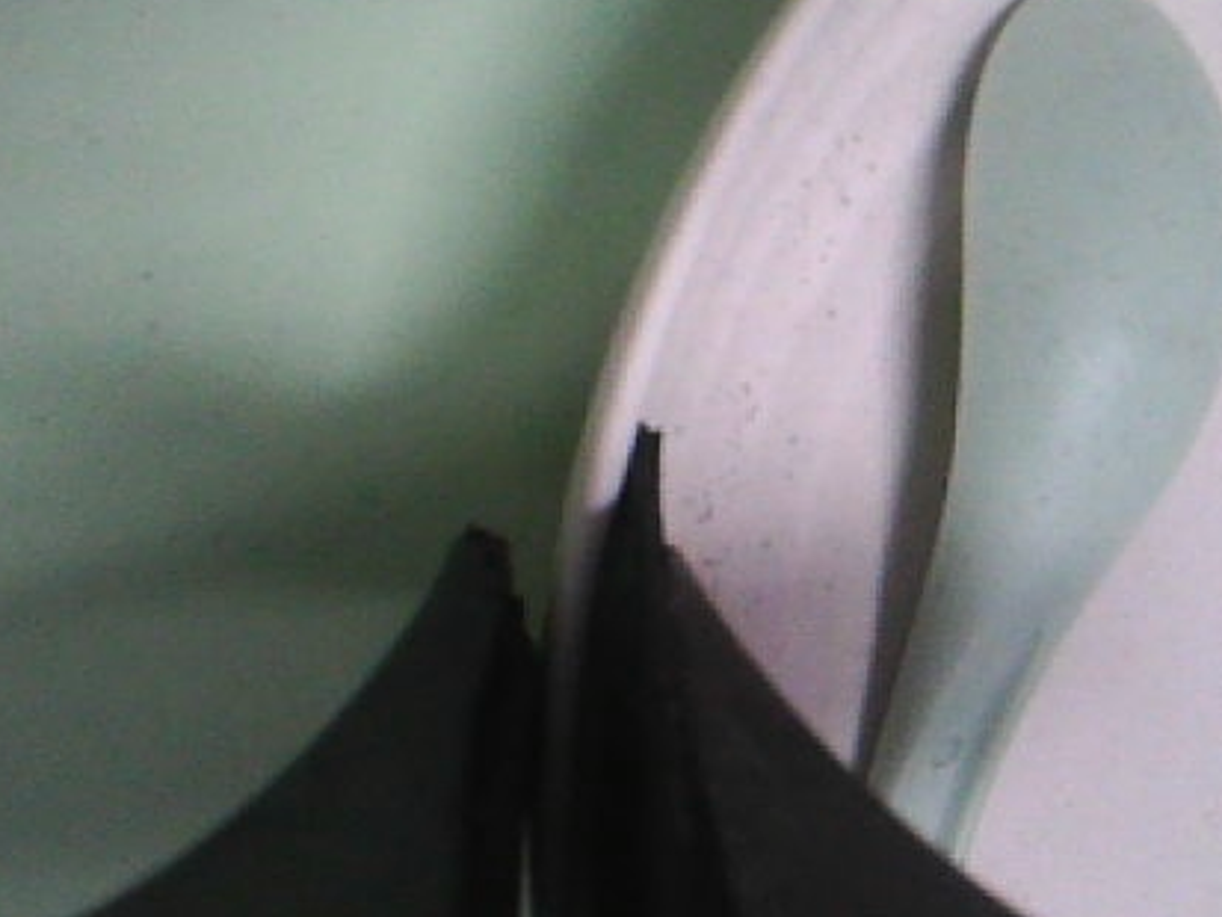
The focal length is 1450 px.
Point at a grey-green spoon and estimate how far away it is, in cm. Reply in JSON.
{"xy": [1102, 232], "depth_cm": 15.8}
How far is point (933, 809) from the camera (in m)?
0.160
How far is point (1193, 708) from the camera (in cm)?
18.6
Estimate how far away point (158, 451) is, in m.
0.125
